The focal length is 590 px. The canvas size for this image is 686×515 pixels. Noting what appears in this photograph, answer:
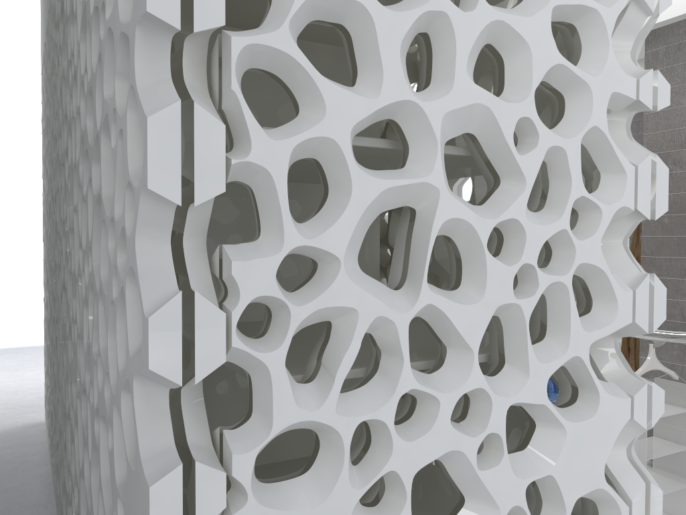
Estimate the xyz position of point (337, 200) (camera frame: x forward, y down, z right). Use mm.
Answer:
(1070, -103, -9)

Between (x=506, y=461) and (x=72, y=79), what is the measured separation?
1.93m

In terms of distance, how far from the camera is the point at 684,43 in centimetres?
365

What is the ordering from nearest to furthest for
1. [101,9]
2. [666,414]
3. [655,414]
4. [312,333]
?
[101,9] < [655,414] < [312,333] < [666,414]

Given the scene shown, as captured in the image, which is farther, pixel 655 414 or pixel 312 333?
pixel 312 333

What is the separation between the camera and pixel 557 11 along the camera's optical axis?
1313 millimetres

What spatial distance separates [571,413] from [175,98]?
1.10 metres

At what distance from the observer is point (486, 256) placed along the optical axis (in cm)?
121

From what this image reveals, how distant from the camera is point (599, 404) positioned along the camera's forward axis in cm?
138

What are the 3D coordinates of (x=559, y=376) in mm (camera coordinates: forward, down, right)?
(1463, 293, 534)

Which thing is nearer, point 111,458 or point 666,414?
point 111,458

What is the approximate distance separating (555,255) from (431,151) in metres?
0.43

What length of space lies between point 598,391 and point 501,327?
28cm

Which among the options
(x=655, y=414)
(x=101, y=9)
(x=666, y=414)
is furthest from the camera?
(x=666, y=414)

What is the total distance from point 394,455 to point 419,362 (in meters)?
0.26

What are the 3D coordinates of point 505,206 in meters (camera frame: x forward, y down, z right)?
(1.24, -0.11, 0.34)

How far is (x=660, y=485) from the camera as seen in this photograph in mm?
3015

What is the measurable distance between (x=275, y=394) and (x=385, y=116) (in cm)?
55

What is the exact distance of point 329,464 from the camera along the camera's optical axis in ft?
3.53

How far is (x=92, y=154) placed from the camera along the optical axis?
157cm

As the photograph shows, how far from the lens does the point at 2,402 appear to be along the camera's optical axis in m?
5.97

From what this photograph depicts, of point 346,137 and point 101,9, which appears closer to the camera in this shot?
point 346,137

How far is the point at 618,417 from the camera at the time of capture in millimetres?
1415
